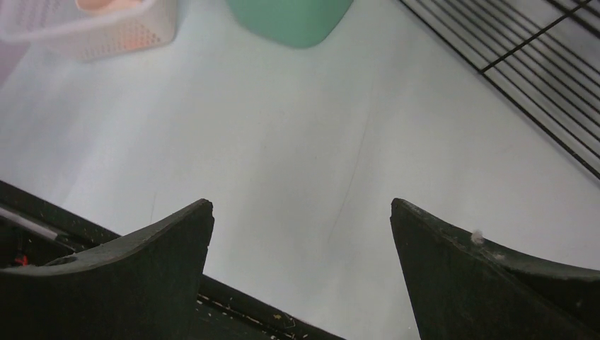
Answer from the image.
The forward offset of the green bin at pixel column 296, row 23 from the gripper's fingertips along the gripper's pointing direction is 34.0 cm.
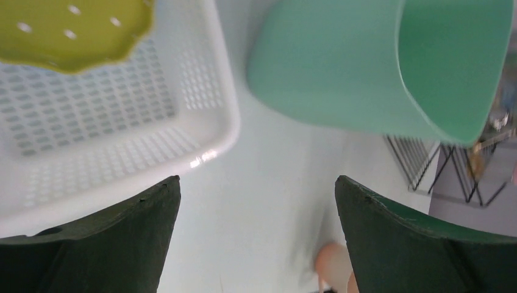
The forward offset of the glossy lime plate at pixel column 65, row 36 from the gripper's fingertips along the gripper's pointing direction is 17.8 cm.
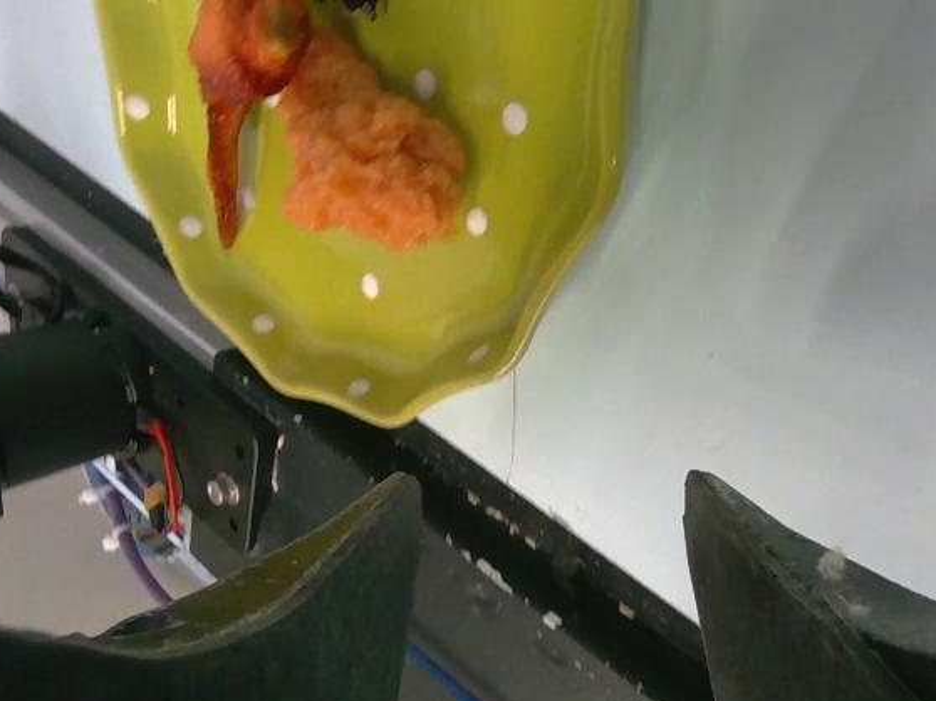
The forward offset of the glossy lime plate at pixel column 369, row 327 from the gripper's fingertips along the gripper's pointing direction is 8.1 cm.
